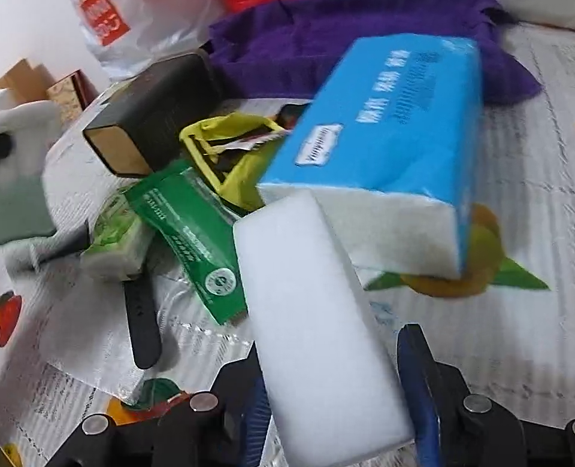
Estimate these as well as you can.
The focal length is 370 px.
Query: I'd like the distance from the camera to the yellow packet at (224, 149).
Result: 9.7 inches
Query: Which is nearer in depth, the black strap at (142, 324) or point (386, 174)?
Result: point (386, 174)
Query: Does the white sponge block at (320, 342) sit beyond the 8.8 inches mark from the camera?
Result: nope
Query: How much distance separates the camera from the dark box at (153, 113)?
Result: 11.4 inches
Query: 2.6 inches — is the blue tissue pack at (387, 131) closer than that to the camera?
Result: nope
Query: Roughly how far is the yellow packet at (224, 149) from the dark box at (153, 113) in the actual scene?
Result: 3.8 inches
